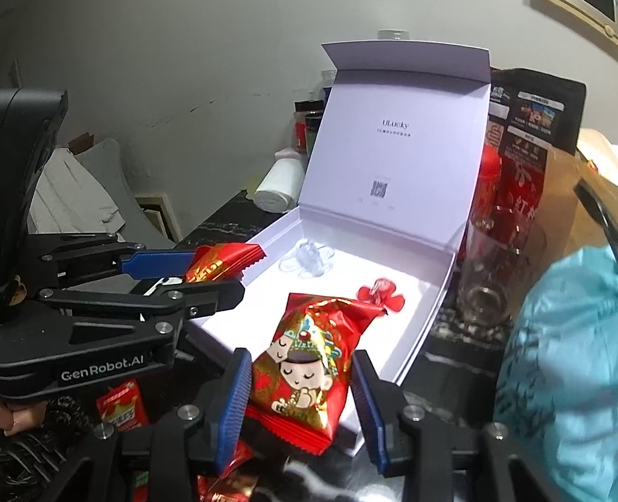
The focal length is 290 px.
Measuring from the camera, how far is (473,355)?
261 mm

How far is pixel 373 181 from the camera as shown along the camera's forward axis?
35.7 cm

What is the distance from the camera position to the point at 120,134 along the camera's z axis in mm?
879

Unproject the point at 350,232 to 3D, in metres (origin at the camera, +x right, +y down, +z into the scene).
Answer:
(0.053, -0.024, 0.380)

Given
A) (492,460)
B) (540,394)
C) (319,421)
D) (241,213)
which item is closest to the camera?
(492,460)

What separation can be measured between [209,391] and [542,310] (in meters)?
0.212

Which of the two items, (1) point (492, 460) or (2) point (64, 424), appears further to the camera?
(2) point (64, 424)

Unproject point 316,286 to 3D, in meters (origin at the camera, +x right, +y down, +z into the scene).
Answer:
(0.009, 0.043, 0.362)

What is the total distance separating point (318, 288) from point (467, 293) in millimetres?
179

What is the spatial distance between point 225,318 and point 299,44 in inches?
23.16

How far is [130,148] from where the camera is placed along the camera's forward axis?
0.900 m

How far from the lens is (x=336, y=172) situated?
386 millimetres

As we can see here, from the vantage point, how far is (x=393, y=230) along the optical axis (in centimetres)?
33.6

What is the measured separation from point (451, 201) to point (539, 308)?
174mm

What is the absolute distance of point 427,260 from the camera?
0.326 meters

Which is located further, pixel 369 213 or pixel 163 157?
pixel 163 157

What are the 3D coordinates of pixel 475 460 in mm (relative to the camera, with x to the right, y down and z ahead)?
(49, 58, 58)

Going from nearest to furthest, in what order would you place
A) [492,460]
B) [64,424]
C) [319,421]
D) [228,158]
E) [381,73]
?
[492,460] < [319,421] < [64,424] < [381,73] < [228,158]

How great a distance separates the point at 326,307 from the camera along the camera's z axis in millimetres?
120

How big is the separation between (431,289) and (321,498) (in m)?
0.260

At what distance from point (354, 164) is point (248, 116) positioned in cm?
44.2

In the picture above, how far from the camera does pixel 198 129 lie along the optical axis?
0.759m

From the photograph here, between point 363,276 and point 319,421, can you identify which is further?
point 363,276
